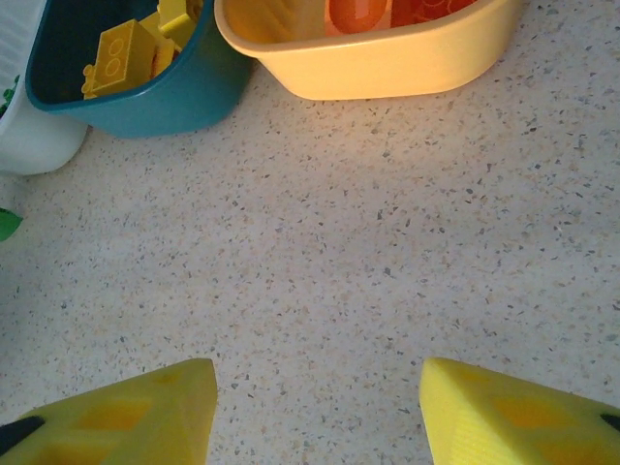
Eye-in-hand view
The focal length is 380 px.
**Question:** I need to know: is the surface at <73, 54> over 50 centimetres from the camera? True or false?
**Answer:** false

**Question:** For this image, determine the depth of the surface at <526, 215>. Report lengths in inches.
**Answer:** Approximately 7.1 inches.

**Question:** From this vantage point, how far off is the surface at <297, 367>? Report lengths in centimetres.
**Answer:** 20.7 centimetres.

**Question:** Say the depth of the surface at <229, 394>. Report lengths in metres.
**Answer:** That's 0.219 metres.

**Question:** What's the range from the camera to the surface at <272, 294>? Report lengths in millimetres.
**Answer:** Roughly 225 millimetres from the viewpoint.

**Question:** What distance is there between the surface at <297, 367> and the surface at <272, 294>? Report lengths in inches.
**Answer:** roughly 1.7 inches

